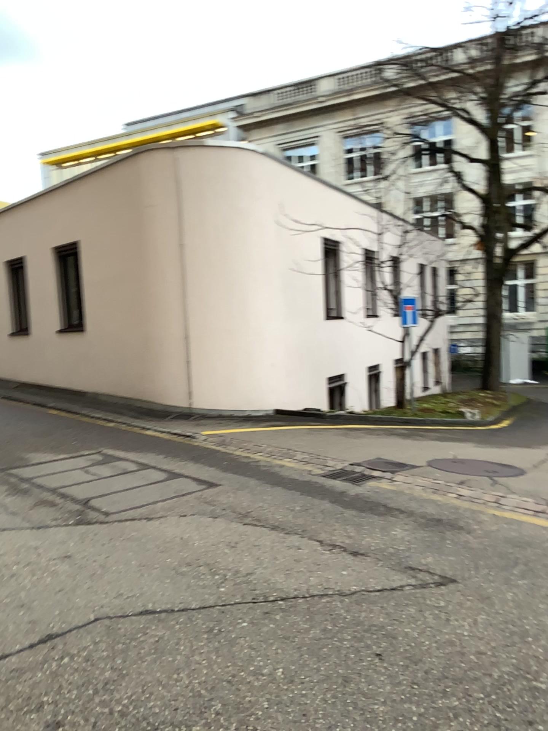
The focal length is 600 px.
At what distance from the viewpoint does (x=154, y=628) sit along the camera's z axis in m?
3.04

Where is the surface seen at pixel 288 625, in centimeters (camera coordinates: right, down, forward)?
(8, 136, 307)

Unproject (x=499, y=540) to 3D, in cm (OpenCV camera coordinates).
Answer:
(159, 128, 425)

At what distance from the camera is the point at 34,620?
3.14 m

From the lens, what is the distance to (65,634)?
9.80ft

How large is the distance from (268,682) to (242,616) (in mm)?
584

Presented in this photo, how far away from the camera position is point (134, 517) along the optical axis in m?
4.86

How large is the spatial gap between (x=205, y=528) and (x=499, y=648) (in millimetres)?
2332

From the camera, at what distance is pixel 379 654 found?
2.80 metres

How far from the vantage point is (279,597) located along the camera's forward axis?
340 centimetres

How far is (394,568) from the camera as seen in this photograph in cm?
378

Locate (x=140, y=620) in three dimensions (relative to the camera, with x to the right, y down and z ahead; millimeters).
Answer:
(-688, 1357, 3129)

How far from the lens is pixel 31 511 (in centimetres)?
499

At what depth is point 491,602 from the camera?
327 cm
